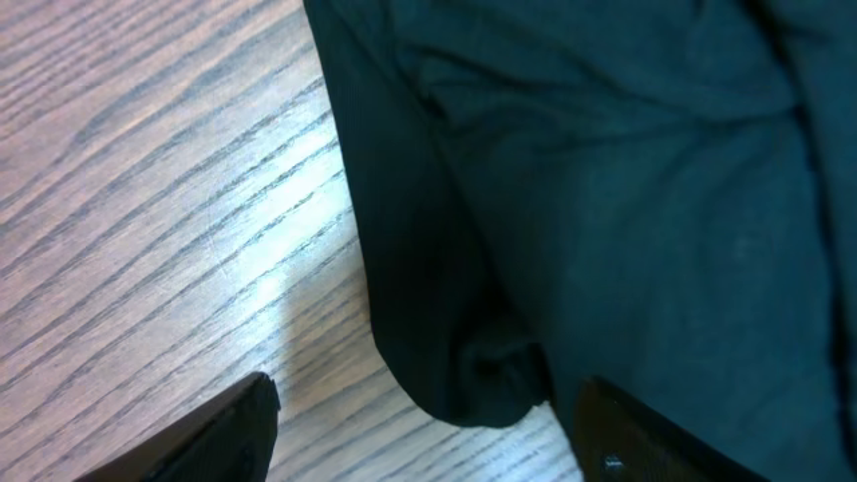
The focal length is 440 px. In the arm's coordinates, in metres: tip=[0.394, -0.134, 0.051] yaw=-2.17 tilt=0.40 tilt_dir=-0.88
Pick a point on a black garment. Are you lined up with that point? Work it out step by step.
Black garment: at (599, 146)
Going straight down, the gripper lands at: (409, 344)
Offset right in the picture ≈ 0.058 m
Offset up in the picture ≈ 0.063 m
Picture right, in the arm's axes = (cos(yaw), sin(yaw)) = (cos(-2.17), sin(-2.17)) = (-0.564, -0.826)
Picture up, in the arm's axes = (-sin(yaw), cos(yaw)) = (0.826, -0.564)
Move = offset right × picture right + offset up × picture up = 0.058 × (-0.564, -0.826) + 0.063 × (0.826, -0.564) = (0.019, -0.083) m
Target = tip + move = (0.394, -0.134) + (0.019, -0.083) = (0.413, -0.217) m
Distance to move = √(0.019² + (-0.083)²) = 0.085 m
Lined up (within 0.02 m)? 0.085 ≥ 0.02, so no
